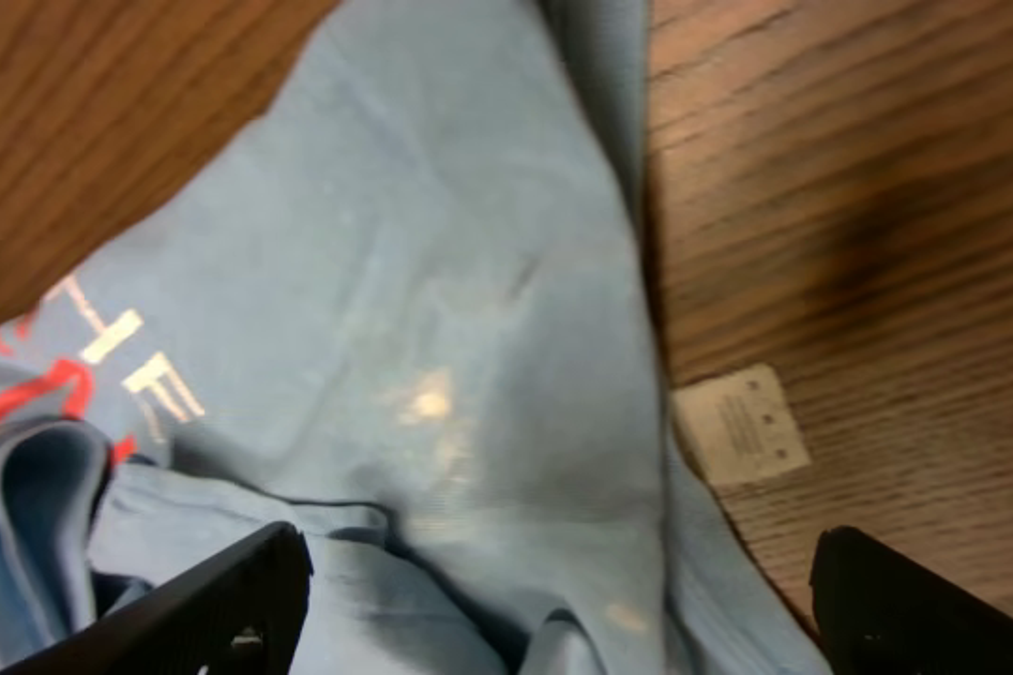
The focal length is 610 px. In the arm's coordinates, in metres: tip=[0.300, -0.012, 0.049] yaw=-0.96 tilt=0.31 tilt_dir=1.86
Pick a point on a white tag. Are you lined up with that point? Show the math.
White tag: pixel (741, 432)
Spot straight below the gripper: (625, 413)
Offset right in the image ≈ 0.027 m
Offset up in the image ≈ -0.004 m
Image right, in the arm's axes = (cos(yaw), sin(yaw)) = (cos(-0.96), sin(-0.96)) = (0.574, -0.819)
Image up, in the arm's axes = (-sin(yaw), cos(yaw)) = (0.819, 0.574)
Move = offset right * image right + offset up * image up = 0.027 * (0.574, -0.819) + (-0.004) * (0.819, 0.574) = (0.012, -0.024) m
Goal = tip + move = (0.300, -0.012) + (0.012, -0.024) = (0.312, -0.036) m
Length of the move = sqrt(0.012^2 + (-0.024)^2) = 0.027 m
Lined up (within 0.02 m)? 0.027 >= 0.02, so no
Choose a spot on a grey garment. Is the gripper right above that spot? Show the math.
Grey garment: pixel (379, 347)
Spot straight below the gripper: (625, 413)
Offset right in the image ≈ -0.066 m
Offset up in the image ≈ 0.008 m
Image right, in the arm's axes = (cos(yaw), sin(yaw)) = (cos(-0.96), sin(-0.96)) = (0.574, -0.819)
Image up, in the arm's axes = (-sin(yaw), cos(yaw)) = (0.819, 0.574)
Move = offset right * image right + offset up * image up = -0.066 * (0.574, -0.819) + 0.008 * (0.819, 0.574) = (-0.031, 0.059) m
Goal = tip + move = (0.300, -0.012) + (-0.031, 0.059) = (0.269, 0.047) m
Length of the move = sqrt((-0.031)^2 + 0.059^2) = 0.067 m
Lined up (within 0.02 m)? 0.067 >= 0.02, so no
